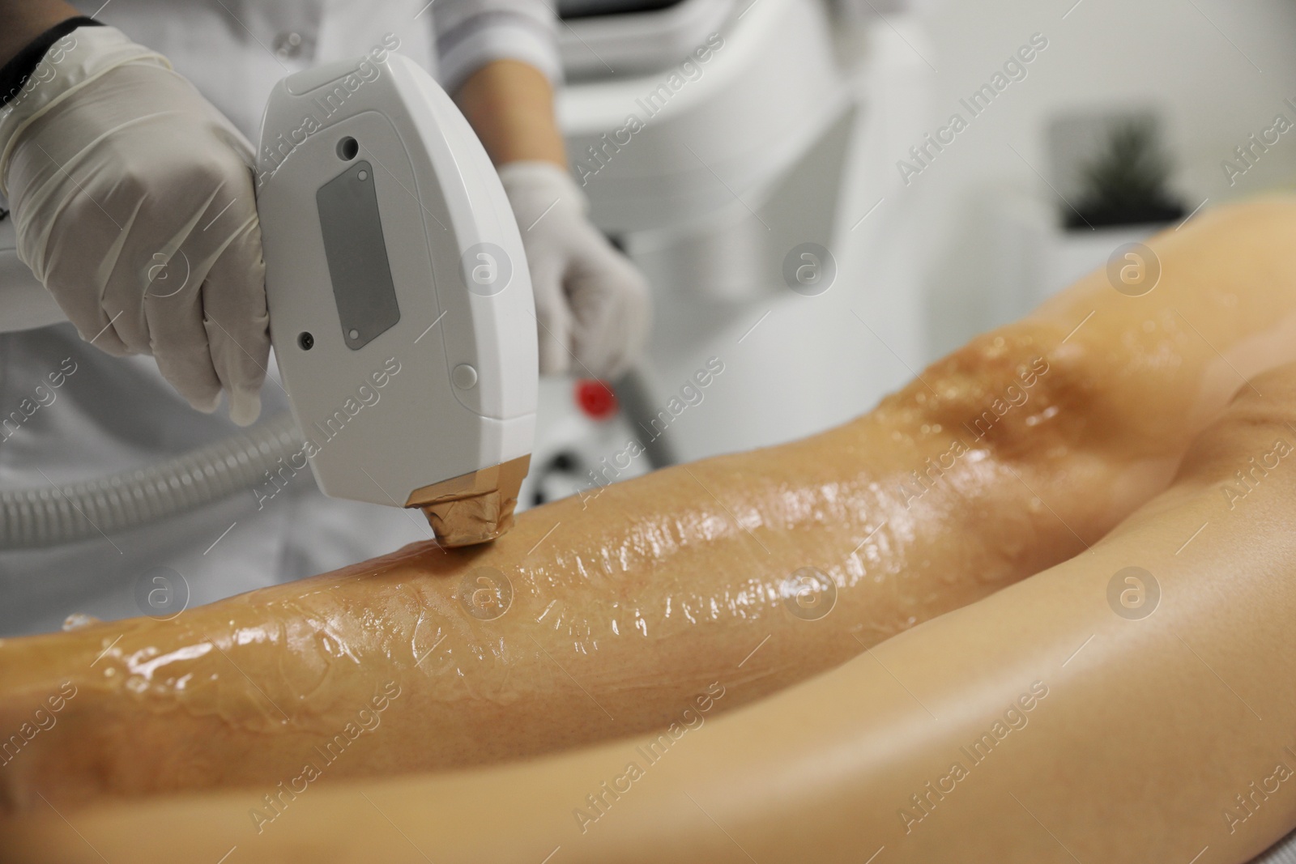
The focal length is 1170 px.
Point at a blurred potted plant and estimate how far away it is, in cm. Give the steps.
Position in the image: (1125, 180)
Endpoints: (1092, 228), (1157, 127)
Size in the image = sqrt((1157 - 1092)**2 + (228 - 127)**2) = 120 px
Physical size ~ 13.7 cm
Depth = focal length * physical size / size in the image = 1170 * 13.7 / 120 = 133.6 cm
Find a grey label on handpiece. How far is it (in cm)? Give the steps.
Position in the image: (356, 255)
Endpoints: (347, 168), (368, 342)
Size in the image = sqrt((368 - 347)**2 + (342 - 168)**2) = 175 px
Physical size ~ 6.5 cm
Depth = focal length * physical size / size in the image = 1170 * 6.5 / 175 = 43.5 cm
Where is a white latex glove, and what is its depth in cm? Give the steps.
Position in the image: (574, 276)
Endpoints: (528, 162), (616, 375)
Size in the image = sqrt((616 - 528)**2 + (375 - 162)**2) = 230 px
Physical size ~ 13.6 cm
Depth = focal length * physical size / size in the image = 1170 * 13.6 / 230 = 69.2 cm
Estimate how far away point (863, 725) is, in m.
0.388
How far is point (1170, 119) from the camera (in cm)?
136.1
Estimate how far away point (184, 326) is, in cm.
49.7
